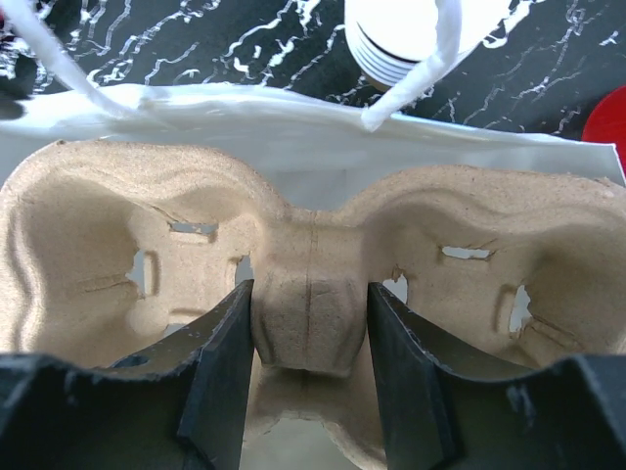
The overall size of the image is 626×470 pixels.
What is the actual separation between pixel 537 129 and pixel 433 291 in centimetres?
27.8

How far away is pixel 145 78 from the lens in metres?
0.371

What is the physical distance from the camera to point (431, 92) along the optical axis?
13.82 inches

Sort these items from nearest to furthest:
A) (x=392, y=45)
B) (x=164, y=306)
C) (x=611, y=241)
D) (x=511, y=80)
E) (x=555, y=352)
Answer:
(x=611, y=241), (x=555, y=352), (x=164, y=306), (x=392, y=45), (x=511, y=80)

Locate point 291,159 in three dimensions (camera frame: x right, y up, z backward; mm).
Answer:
(-24, 77, -369)

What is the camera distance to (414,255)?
149 millimetres

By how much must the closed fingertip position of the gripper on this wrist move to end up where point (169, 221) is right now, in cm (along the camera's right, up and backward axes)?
(-6.1, 2.7, -1.3)

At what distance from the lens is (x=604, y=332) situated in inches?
4.79

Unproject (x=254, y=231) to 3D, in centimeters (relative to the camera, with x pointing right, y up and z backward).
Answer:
(-2.5, 0.3, -15.6)

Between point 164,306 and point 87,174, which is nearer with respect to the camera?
point 87,174

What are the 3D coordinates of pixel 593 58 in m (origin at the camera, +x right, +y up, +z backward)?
(0.245, 0.160, -0.336)

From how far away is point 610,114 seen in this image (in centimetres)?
32.0

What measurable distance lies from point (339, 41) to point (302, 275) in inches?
11.93

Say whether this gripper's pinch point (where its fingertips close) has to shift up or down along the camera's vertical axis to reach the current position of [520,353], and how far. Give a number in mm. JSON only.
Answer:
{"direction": "down", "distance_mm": 25}

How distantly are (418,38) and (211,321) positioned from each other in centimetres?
18.4

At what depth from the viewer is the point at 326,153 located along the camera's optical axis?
0.364 m

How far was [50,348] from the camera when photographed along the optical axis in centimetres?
13.1

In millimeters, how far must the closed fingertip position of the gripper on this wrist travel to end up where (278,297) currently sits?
31

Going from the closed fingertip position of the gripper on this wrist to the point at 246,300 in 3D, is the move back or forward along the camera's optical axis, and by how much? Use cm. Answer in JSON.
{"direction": "back", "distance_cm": 2.5}

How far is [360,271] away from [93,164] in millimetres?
89

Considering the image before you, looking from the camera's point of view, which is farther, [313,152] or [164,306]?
[313,152]

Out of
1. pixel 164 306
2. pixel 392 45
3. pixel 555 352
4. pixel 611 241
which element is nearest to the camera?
pixel 611 241

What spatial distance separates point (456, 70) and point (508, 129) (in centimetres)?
7.2

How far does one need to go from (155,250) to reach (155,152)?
59 mm

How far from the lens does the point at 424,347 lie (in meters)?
0.084

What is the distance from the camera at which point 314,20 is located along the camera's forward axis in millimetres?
350

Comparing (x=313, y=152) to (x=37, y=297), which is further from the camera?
(x=313, y=152)
